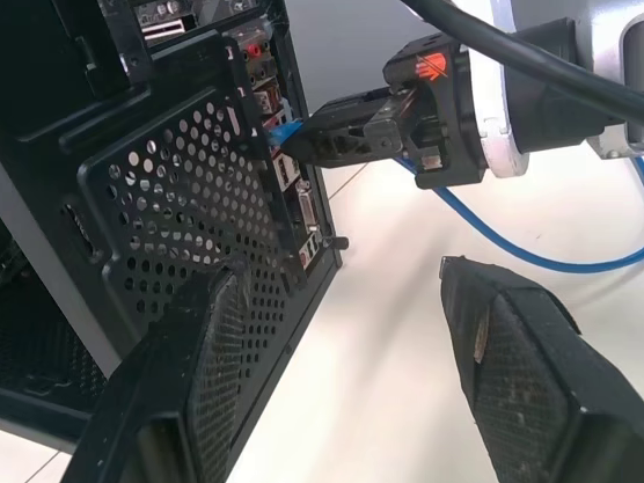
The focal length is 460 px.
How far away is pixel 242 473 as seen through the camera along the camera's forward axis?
222mm

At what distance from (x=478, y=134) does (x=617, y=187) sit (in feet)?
0.795

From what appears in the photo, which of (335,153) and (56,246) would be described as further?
(335,153)

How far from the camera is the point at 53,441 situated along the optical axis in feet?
0.832

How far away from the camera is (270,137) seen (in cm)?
25.1

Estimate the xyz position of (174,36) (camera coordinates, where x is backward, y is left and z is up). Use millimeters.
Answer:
(-186, 62, 86)

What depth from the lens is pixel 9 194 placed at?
0.421 feet

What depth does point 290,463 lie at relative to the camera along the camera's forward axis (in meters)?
0.221

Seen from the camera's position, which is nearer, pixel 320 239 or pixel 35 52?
pixel 35 52

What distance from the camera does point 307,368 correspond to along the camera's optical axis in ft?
0.883

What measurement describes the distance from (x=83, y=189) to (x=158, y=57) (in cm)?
6.4

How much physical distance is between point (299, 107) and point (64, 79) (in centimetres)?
16.0

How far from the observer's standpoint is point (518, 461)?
0.070 meters

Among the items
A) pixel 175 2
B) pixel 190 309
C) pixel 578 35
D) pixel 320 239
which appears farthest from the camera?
pixel 320 239

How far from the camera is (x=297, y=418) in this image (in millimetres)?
242

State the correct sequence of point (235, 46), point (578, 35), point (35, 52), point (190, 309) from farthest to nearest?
point (235, 46) > point (578, 35) > point (35, 52) > point (190, 309)

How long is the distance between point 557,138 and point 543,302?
4.91 inches

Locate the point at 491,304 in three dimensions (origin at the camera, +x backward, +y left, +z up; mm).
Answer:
(-78, -28, -11)

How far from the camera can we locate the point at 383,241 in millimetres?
363

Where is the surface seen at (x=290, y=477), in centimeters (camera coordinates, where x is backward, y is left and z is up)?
(-21.6, 1.5, -11.1)

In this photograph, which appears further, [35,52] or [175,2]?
[175,2]

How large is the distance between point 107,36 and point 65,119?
0.033 metres

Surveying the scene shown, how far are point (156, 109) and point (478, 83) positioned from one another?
0.124 m
